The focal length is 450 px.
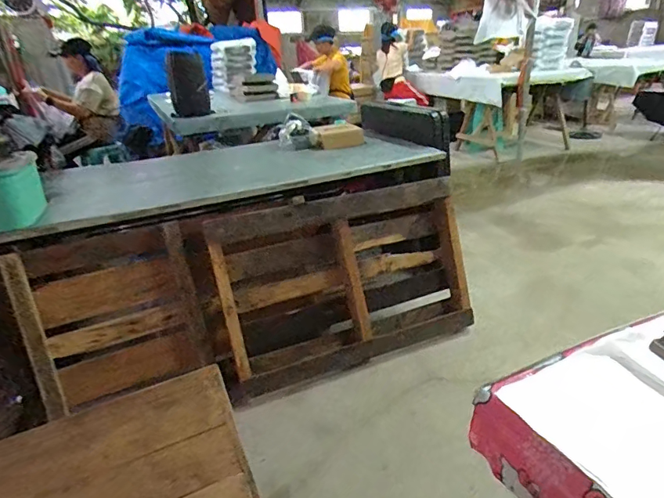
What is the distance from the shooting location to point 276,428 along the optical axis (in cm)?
153.4

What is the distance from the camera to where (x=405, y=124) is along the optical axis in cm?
215.3

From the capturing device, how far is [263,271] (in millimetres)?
1755

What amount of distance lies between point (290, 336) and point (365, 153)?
2.936ft

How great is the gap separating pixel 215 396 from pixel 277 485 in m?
0.476

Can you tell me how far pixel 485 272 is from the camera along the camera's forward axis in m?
2.252

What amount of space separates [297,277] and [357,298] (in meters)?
0.261

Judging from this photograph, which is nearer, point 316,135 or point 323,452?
point 323,452

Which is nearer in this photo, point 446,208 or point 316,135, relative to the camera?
point 446,208

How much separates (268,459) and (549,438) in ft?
3.606

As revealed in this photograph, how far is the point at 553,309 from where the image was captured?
2.000m

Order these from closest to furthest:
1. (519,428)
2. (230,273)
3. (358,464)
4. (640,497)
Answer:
(640,497)
(519,428)
(358,464)
(230,273)

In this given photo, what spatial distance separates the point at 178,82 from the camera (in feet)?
8.715

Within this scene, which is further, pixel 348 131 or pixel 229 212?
pixel 348 131

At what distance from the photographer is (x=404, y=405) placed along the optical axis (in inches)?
65.10

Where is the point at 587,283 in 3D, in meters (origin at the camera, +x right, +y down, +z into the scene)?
(1.282, 0.171, 2.164)

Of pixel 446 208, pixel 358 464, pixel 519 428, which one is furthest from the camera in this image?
pixel 446 208

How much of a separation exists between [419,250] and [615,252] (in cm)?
133.5

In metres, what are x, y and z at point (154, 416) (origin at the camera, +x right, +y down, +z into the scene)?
(-0.376, 0.357, 0.997)

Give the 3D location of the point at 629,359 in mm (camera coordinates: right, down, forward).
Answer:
(435, 161, 625)

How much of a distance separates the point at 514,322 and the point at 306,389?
95.8cm

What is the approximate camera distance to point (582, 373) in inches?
24.54

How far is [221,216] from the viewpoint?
5.510ft
